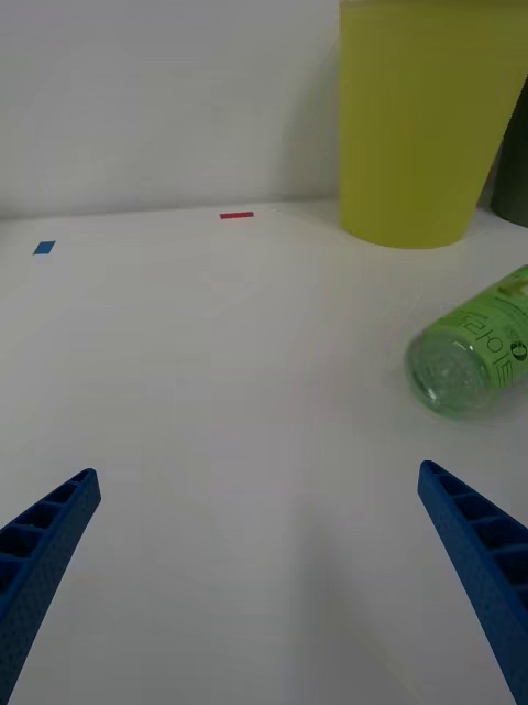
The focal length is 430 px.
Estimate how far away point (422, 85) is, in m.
0.391
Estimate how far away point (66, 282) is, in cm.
45.1
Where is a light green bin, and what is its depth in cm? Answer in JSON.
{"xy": [425, 121], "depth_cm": 41.1}
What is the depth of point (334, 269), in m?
0.461
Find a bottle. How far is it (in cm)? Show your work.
Pixel: (473, 358)
Edge pixels: (458, 306), (509, 387)
Size in pixels = √((509 - 458)² + (387 - 306)²) = 96 px
Physical size ≈ 6.2 cm
Distance from the camera = focal length · physical size / size in pixels = 430 · 6.2 / 96 = 27.8 cm
